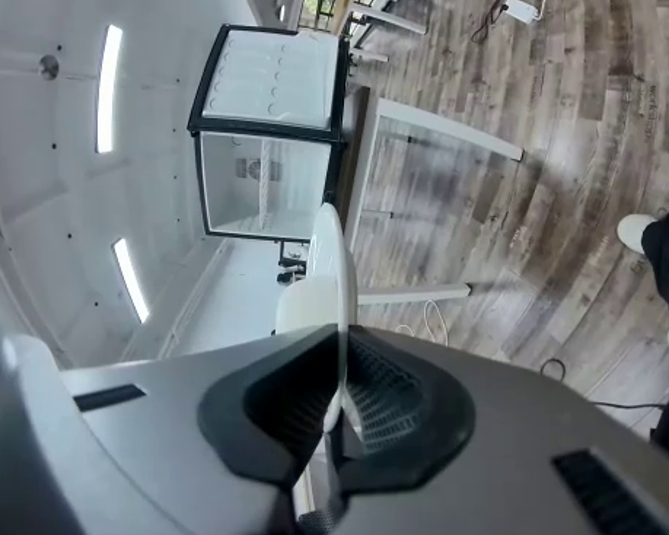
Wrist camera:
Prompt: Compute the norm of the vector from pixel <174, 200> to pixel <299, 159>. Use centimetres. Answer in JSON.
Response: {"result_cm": 516}

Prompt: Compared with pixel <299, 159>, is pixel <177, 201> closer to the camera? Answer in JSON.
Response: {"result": false}

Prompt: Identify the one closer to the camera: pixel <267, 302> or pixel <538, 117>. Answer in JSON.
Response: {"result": "pixel <538, 117>"}

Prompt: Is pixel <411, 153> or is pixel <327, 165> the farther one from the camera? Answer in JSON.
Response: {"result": "pixel <411, 153>"}

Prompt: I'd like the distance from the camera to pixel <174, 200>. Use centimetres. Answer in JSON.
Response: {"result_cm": 439}

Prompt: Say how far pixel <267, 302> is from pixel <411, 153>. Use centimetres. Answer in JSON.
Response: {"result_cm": 443}

